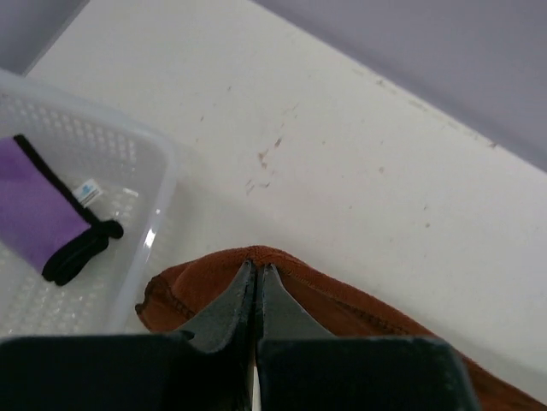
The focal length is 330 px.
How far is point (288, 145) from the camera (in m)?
0.47
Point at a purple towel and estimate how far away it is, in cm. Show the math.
Pixel: (57, 235)
Edge pixels: (7, 245), (63, 184)
Size in pixels = √((63 - 7)² + (245 - 184)²) = 83 px
Actual size ≈ 7.6 cm
Depth = focal length × actual size / size in pixels = 330 × 7.6 / 83 = 30.2 cm
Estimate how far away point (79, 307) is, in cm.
34.9
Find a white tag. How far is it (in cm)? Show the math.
Pixel: (88, 192)
Edge pixels: (81, 185), (94, 201)
Size in pixels = √((94 - 81)² + (201 - 185)²) = 21 px
Actual size ≈ 2.1 cm
Depth = focal length × actual size / size in pixels = 330 × 2.1 / 21 = 33.0 cm
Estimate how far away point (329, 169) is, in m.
0.47
